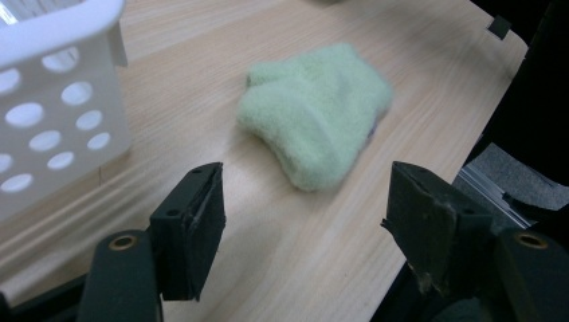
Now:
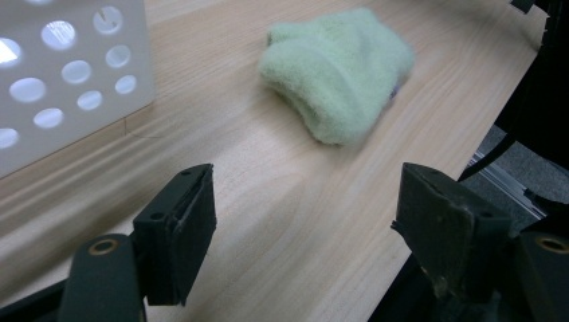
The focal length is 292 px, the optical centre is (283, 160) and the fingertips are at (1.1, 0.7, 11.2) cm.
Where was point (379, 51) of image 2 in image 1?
[357, 91]
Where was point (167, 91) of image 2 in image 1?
[144, 136]
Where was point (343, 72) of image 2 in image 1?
[320, 118]
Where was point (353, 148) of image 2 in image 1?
[330, 191]
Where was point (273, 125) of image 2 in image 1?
[251, 169]
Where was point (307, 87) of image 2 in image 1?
[284, 138]
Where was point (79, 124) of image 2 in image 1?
[50, 182]
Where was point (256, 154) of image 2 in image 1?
[234, 201]
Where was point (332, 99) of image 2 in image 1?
[308, 151]
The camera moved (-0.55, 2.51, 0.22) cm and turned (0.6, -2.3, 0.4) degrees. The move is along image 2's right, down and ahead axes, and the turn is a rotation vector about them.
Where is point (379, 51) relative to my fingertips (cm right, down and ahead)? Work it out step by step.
Same point in image 1: (357, 91)
Lens distortion: small
Without the rotation = (357, 91) rotated by (-0.6, 2.3, -0.4) degrees = (369, 93)
Disparity in y = 93 - 51 = 42 px
Pixels from centre = 93 - 160 = -67 px
Depth = (focal length * move down - pixels from centre * move ahead) / disparity = (292 * 2.51 - (-67) * 0.22) / 42 = (732.92 - (-14.74)) / 42 = 747.66 / 42 = 17.8 cm
Right of the camera = (x - centre x) * depth / focal length = (379 - 283) * 17.8 / 292 = 5.9 cm
Down from the camera = (y - centre y) * depth / focal length = (51 - 160) * 17.8 / 292 = -6.6 cm
Offset = (right, down, depth) - fingertips = (5.9, -6.6, 17.8) - (1.1, 0.7, 11.2) = (4.8, -7.3, 6.6) cm
Between the fingers? no
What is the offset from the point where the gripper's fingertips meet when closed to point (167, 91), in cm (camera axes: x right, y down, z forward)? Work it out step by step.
Same point in image 1: (144, 136)
Lens distortion: small
Without the rotation = (144, 136) rotated by (-0.6, 2.3, -0.4) degrees = (158, 140)
Disparity in y = 140 - 91 = 49 px
Pixels from centre = 140 - 160 = -20 px
Depth = (focal length * move down - pixels from centre * move ahead) / disparity = (292 * 2.51 - (-20) * 0.22) / 49 = (732.92 - (-4.4)) / 49 = 737.32 / 49 = 15.0 cm
Right of the camera = (x - centre x) * depth / focal length = (167 - 283) * 15.0 / 292 = -6.0 cm
Down from the camera = (y - centre y) * depth / focal length = (91 - 160) * 15.0 / 292 = -3.5 cm
Offset = (right, down, depth) - fingertips = (-6.0, -3.5, 15.0) - (1.1, 0.7, 11.2) = (-7.1, -4.2, 3.8) cm
Between the fingers? no
